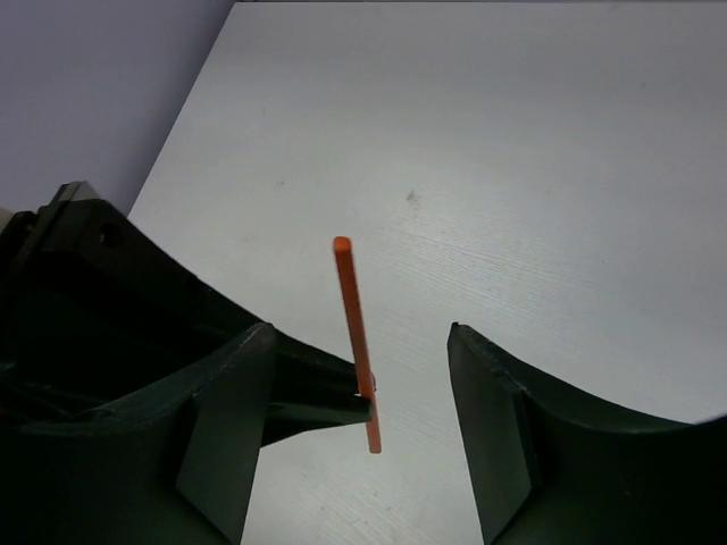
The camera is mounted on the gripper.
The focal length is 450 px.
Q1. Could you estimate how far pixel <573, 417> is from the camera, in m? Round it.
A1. 0.07 meters

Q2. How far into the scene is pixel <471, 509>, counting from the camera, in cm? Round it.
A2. 38 centimeters

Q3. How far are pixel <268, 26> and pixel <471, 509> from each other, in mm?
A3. 722 millimeters

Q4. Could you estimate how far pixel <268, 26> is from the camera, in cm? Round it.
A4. 71 centimeters

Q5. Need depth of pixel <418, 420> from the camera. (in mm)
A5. 424 millimeters

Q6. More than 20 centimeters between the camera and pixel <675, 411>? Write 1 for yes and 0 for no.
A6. 1

